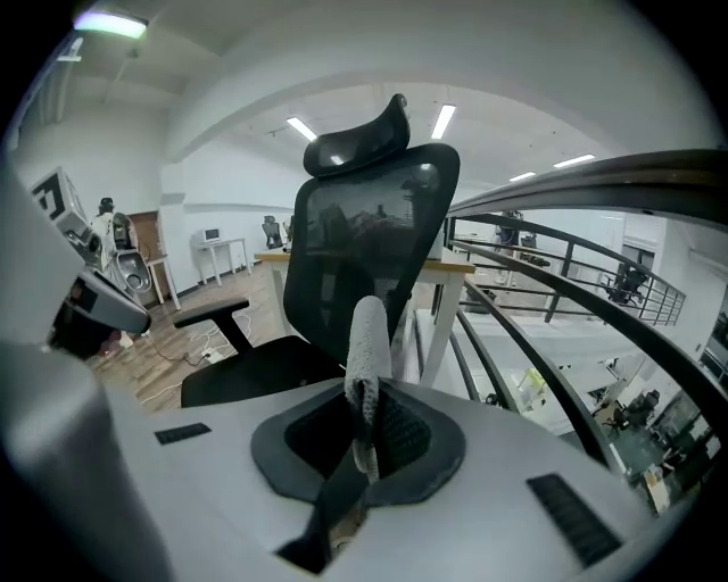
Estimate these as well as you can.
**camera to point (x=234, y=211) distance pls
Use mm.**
Roughly 2877 millimetres from the viewpoint.

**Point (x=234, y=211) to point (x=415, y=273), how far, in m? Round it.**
Roughly 4.19 metres.

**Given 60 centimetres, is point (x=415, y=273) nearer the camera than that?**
Yes.

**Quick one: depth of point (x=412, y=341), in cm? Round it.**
Roughly 130 centimetres from the viewpoint.

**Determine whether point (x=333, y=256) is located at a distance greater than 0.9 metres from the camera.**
No.

